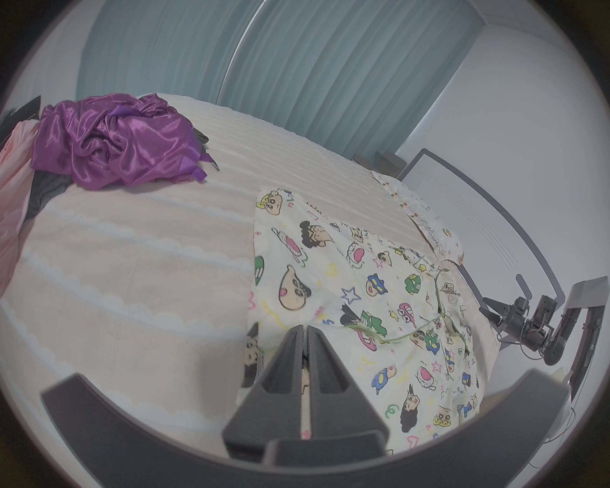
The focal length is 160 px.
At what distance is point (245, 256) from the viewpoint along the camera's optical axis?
19.2 cm

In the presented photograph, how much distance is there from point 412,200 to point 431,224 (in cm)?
20.8

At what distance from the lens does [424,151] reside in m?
1.105

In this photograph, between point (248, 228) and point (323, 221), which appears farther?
point (323, 221)

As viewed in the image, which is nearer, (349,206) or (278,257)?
(278,257)

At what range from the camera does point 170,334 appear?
10.3cm

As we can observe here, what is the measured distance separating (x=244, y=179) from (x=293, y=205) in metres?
0.124

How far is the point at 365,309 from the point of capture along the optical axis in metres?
0.213

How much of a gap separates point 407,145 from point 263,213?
5.790ft

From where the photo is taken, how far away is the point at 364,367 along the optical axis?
14.5 centimetres

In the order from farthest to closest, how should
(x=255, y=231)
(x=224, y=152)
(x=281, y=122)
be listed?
(x=281, y=122) > (x=224, y=152) > (x=255, y=231)

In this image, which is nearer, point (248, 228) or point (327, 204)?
point (248, 228)

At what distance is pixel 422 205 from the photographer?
0.841 m

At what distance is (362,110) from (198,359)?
5.568 feet

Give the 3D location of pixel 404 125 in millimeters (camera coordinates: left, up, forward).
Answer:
(-994, 1172, 1245)

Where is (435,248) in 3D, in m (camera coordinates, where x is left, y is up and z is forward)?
(-0.590, -0.019, 0.619)

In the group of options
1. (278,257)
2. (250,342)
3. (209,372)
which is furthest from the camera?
(278,257)

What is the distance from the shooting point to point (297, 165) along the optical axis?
19.74 inches

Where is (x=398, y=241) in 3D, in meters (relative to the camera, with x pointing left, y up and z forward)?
(-0.292, 0.008, 0.467)

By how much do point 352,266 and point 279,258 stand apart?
5.09 inches

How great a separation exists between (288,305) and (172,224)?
169mm

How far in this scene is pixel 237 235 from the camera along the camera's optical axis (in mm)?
206

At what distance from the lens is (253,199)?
0.897ft
